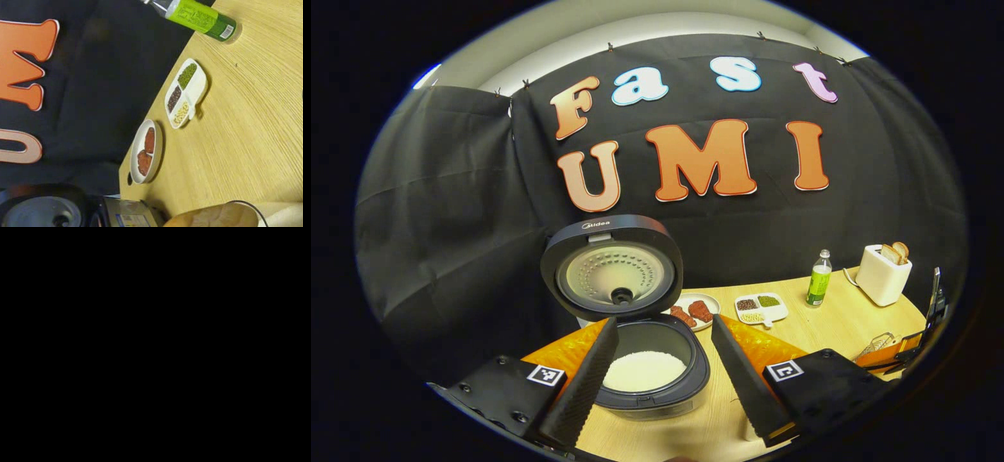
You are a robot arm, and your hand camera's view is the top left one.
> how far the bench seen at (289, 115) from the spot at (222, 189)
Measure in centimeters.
Approximately 17.6 cm.
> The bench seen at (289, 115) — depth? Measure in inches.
The depth is 10.1 in.
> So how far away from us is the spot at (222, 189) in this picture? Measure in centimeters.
Estimated at 33.9 cm.
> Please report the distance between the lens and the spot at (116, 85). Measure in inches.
Estimated at 30.1 in.
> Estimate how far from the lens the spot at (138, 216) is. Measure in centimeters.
40.1 cm from the camera.
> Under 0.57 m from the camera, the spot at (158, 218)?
yes
